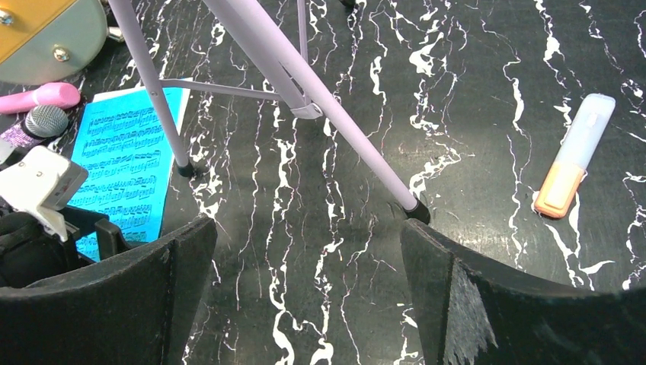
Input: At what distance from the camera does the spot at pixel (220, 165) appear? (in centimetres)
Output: 42 cm
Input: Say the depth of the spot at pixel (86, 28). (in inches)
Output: 21 in
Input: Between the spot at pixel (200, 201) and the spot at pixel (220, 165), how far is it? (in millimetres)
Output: 51 mm
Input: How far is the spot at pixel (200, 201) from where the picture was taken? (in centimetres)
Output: 41 cm
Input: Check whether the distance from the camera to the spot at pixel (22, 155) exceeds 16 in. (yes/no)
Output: no
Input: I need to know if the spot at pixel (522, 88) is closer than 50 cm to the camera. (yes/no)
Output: yes
